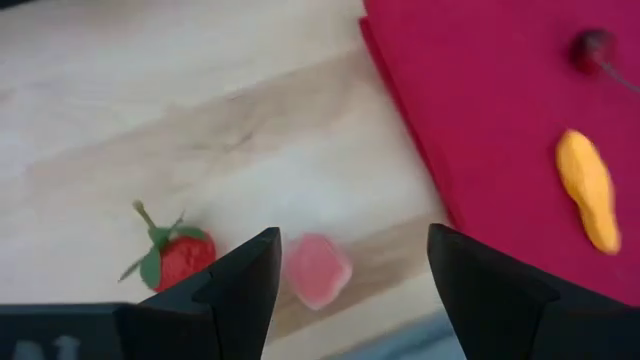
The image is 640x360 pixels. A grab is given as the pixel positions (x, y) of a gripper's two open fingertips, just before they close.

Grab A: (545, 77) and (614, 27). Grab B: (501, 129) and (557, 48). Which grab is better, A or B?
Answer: A

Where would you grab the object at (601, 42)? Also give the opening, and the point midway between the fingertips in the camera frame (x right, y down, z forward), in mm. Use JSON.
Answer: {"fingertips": [[561, 96], [610, 19]], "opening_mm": 68, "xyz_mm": [160, -77, 196]}

